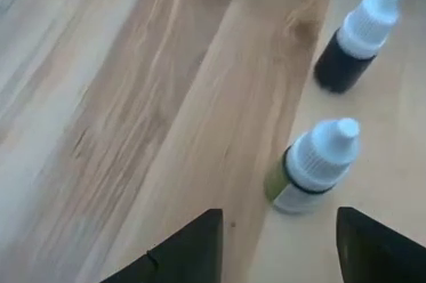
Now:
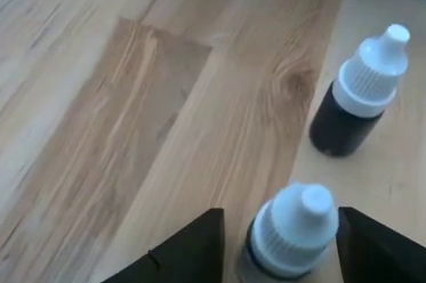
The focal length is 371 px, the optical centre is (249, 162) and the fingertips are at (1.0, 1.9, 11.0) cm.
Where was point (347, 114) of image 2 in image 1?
[348, 56]
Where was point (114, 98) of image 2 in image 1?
[152, 35]
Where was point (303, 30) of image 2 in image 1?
out of view
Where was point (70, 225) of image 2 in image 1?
[127, 133]
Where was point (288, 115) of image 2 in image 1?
[295, 57]
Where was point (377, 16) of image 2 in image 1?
out of view
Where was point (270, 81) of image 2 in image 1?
[281, 28]
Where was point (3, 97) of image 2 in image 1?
[58, 28]
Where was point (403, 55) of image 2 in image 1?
[396, 8]
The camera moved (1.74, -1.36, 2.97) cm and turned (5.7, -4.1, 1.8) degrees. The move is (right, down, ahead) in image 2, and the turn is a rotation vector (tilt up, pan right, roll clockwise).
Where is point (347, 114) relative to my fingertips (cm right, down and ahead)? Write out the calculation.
Same point in image 1: (348, 56)
Lens distortion: small
Corrected for the turn = (348, 56) rotated by (-5.7, 4.1, -1.8) degrees = (371, 90)
Shift in x = 371 - 347 = 24 px
Pixels from centre = 371 - 249 = 122 px
Depth = (focal length · move right - pixels from centre · move ahead) / shift = (371 · 1.74 - 122 · 2.97) / 24 = (645.54 - 362.34) / 24 = 283.2 / 24 = 11.8 cm
Right of the camera = (x - centre x) · depth / focal length = (347 - 249) · 11.8 / 371 = 3.1 cm
Down from the camera = (y - centre y) · depth / focal length = (114 - 162) · 11.8 / 371 = -1.5 cm
From the fingertips = (right, down, depth) - fingertips = (3.1, -1.5, 11.8) - (1.0, 1.9, 11.0) = (2.1, -3.4, 0.8) cm
Would closing now pinch that exact spot? no
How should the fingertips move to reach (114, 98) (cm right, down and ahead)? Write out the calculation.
Same point in image 1: (152, 35)
Lens distortion: small
Corrected for the turn = (152, 35) rotated by (-5.7, 4.1, -1.8) degrees = (179, 79)
Shift in x = 179 - 114 = 65 px
Pixels from centre = 179 - 249 = -70 px
Depth = (focal length · move right - pixels from centre · move ahead) / shift = (371 · 1.74 - (-70) · 2.97) / 65 = (645.54 - (-207.9)) / 65 = 853.44 / 65 = 13.1 cm
Right of the camera = (x - centre x) · depth / focal length = (114 - 249) · 13.1 / 371 = -4.8 cm
Down from the camera = (y - centre y) · depth / focal length = (98 - 162) · 13.1 / 371 = -2.3 cm
From the fingertips = (right, down, depth) - fingertips = (-4.8, -2.3, 13.1) - (1.0, 1.9, 11.0) = (-5.8, -4.2, 2.1) cm
Would closing now pinch that exact spot? no
